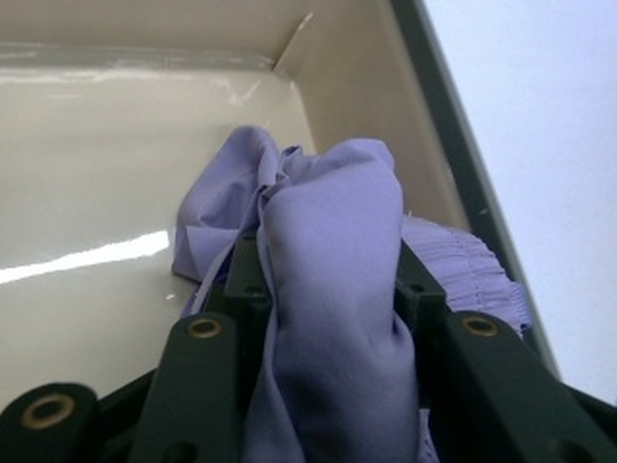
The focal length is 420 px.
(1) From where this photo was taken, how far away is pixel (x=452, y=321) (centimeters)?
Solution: Close to 7.3 centimeters.
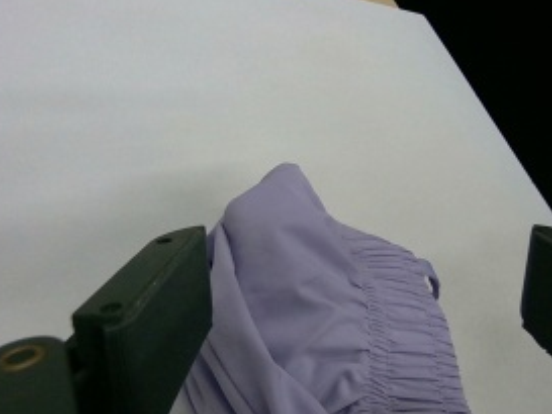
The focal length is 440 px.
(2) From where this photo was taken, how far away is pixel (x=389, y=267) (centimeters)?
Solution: Close to 18.2 centimeters.
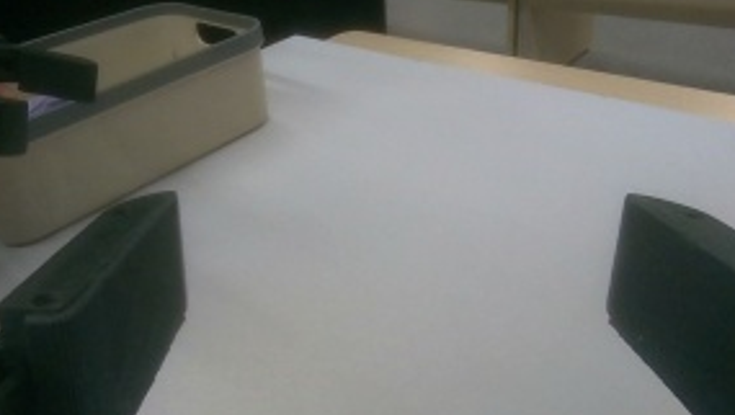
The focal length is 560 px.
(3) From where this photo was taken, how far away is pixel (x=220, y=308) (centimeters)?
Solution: Close to 32.4 centimeters.
